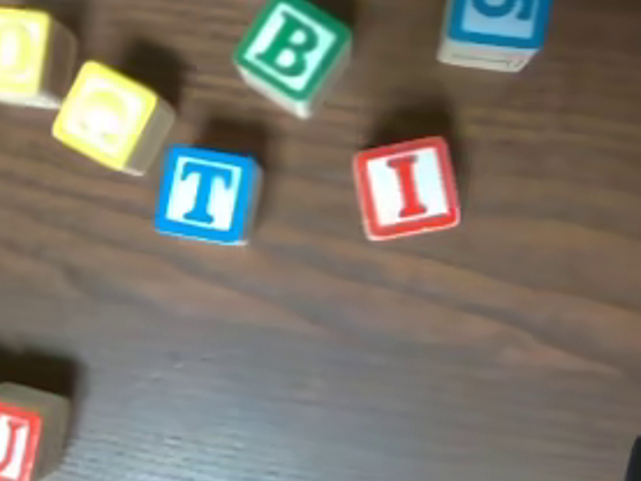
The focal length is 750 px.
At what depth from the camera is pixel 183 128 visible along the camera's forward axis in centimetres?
28.5

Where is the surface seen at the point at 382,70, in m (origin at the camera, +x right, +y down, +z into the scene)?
(0.022, -0.063, 0.282)

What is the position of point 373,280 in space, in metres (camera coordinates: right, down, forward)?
(0.019, 0.015, 0.280)

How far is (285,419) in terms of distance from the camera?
11.07 inches

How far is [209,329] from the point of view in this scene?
0.283m

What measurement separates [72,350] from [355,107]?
0.143m

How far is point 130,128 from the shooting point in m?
0.256

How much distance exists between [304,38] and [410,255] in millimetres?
87

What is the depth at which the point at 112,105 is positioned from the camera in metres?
0.256

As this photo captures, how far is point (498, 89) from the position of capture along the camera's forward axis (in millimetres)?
279

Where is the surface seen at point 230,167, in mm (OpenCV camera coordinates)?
(-31, -25, 254)

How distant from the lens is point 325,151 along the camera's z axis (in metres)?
0.282

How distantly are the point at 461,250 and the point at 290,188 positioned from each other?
6.6 centimetres

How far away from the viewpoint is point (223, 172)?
254 millimetres

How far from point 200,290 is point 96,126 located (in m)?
0.073

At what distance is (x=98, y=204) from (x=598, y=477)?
20.9cm

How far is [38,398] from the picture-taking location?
27.3cm

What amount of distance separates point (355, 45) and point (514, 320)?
0.116 m
